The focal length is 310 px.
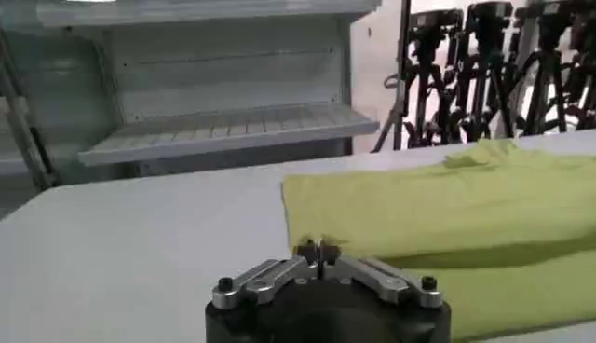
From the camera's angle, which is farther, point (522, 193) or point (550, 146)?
point (550, 146)

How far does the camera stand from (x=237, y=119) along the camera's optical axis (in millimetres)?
1103

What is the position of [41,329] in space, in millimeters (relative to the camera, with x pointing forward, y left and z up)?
(241, 201, -124)

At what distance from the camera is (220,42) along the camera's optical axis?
3.716 ft

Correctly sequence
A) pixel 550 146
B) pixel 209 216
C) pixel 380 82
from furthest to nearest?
pixel 380 82 > pixel 550 146 > pixel 209 216

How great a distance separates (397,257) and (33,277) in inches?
13.84

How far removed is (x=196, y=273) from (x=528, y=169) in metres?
0.47

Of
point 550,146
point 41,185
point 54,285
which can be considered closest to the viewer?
point 54,285

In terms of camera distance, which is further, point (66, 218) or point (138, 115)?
point (138, 115)

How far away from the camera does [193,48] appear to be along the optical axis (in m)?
1.12

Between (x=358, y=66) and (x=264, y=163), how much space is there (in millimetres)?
555

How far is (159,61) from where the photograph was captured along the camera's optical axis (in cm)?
112.0

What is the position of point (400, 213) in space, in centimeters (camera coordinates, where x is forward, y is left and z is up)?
(35.7, -12.1, -4.8)

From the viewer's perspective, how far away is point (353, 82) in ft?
4.16

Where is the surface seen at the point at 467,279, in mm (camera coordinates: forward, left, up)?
(256, -144, -90)

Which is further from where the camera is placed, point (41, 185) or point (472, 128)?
point (472, 128)

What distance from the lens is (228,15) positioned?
80.6cm

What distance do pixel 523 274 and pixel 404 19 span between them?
71.7 cm

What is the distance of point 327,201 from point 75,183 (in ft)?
2.56

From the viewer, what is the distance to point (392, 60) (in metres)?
1.26

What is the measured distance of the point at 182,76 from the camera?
1.15 metres

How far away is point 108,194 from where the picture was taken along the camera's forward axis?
0.46 meters

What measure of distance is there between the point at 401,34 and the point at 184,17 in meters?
0.56
